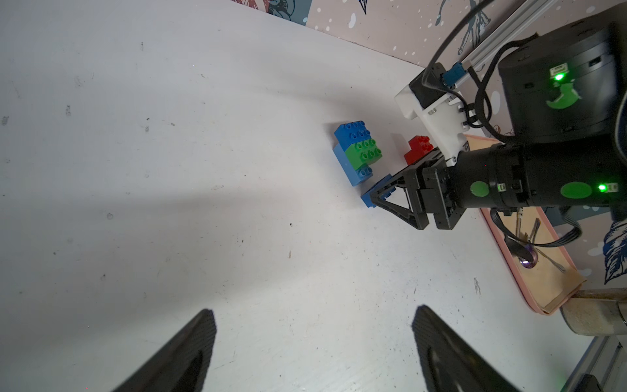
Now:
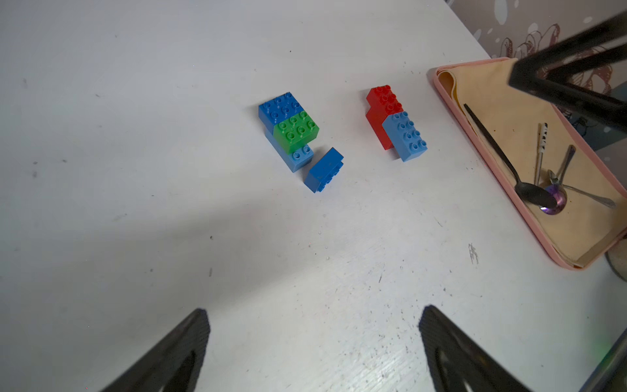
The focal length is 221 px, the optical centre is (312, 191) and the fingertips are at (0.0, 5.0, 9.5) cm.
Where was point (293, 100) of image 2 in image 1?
[364, 129]
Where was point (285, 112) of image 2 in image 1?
[360, 136]
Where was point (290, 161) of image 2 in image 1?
[354, 176]
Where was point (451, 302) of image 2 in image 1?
[463, 322]
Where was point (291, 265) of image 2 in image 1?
[351, 263]
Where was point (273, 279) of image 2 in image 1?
[337, 272]
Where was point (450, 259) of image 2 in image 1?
[462, 287]
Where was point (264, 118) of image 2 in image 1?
[341, 135]
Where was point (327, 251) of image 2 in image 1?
[377, 258]
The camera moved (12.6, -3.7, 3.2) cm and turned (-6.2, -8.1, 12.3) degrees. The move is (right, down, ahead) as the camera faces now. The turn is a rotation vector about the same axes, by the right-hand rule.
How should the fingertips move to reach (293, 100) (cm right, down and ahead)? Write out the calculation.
Match in image 1: (364, 129)
Lens distortion: small
Without the rotation = (364, 129) rotated by (6.2, 8.1, -12.3) degrees = (382, 85)
Shift in x = 382 - 293 = 89 px
Pixels from centre = 382 - 312 = 70 px
Depth = (focal length × move right - pixels from centre × move ahead) / shift = (221 × 12.6 - 70 × 3.2) / 89 = (2784.6 - 224) / 89 = 2560.6 / 89 = 28.8 cm
Right of the camera ≈ -2.4 cm
Down from the camera ≈ -11.1 cm
From the fingertips = (right, down, depth) - fingertips = (-2.4, -11.1, 28.8) - (0.0, 5.0, 9.5) = (-2.4, -16.1, 19.3) cm
Is that point where the fingertips would close? no
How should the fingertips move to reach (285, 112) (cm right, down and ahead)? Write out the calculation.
Match in image 1: (360, 136)
Lens distortion: small
Without the rotation = (360, 136) rotated by (6.2, 8.1, -12.3) degrees = (379, 94)
Shift in x = 379 - 285 = 94 px
Pixels from centre = 379 - 312 = 67 px
Depth = (focal length × move right - pixels from centre × move ahead) / shift = (221 × 12.6 - 67 × 3.2) / 94 = (2784.6 - 214.4) / 94 = 2570.2 / 94 = 27.3 cm
Right of the camera ≈ -3.3 cm
Down from the camera ≈ -9.1 cm
From the fingertips = (right, down, depth) - fingertips = (-3.3, -9.1, 27.3) - (0.0, 5.0, 9.5) = (-3.3, -14.1, 17.8) cm
Is that point where the fingertips would close? no
